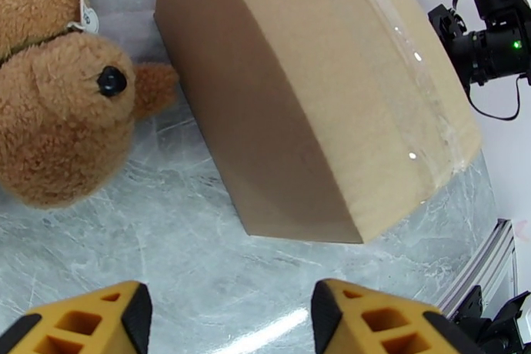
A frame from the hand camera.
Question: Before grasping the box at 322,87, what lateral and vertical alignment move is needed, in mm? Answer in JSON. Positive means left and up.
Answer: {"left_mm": -35, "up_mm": 40}

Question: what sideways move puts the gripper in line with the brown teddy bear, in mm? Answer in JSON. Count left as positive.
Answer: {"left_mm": 88}

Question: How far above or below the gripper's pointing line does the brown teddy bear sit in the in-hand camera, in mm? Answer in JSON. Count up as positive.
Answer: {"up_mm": 33}

